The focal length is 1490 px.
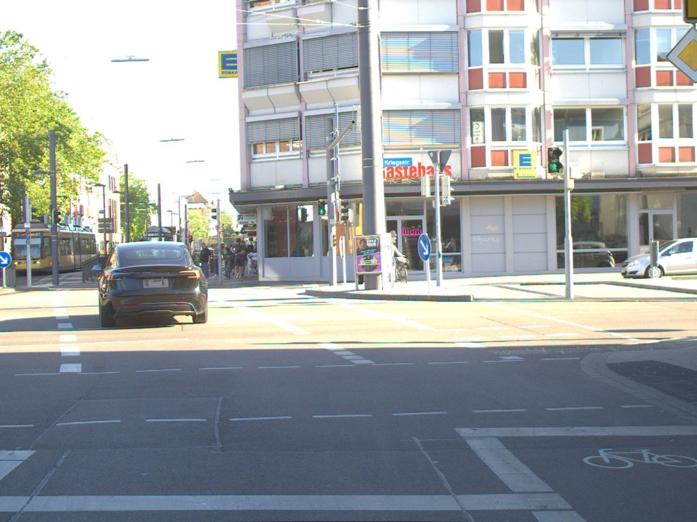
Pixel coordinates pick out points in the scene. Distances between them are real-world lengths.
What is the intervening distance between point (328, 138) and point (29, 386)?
44.5 metres

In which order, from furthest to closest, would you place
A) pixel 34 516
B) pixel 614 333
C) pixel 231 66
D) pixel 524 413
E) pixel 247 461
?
pixel 231 66 → pixel 614 333 → pixel 524 413 → pixel 247 461 → pixel 34 516

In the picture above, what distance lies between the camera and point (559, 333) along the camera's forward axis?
22.5m

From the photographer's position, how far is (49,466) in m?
9.68

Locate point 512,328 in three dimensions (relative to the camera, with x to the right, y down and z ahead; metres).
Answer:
(2.57, 1.05, 23.43)

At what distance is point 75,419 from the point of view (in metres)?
12.2

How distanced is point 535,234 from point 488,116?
16.3ft

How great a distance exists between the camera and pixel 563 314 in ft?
86.7

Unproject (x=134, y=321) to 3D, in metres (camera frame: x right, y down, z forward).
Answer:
(-3.85, 1.08, 26.91)

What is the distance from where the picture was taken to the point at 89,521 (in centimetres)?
778

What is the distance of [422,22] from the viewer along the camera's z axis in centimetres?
5814

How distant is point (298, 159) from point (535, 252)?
33.7 feet

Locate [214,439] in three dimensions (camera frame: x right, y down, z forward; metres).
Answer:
(-1.00, 1.32, 11.16)

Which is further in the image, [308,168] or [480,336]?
[308,168]

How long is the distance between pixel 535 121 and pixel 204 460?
50.3 meters

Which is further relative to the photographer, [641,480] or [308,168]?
[308,168]

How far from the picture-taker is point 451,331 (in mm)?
23011

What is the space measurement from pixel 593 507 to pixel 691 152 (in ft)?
172

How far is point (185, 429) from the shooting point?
11.7m

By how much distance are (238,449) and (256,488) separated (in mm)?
1513

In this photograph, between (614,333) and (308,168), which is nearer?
(614,333)

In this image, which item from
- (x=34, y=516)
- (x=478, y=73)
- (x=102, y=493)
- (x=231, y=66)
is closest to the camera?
(x=34, y=516)

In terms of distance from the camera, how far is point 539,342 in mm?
21013
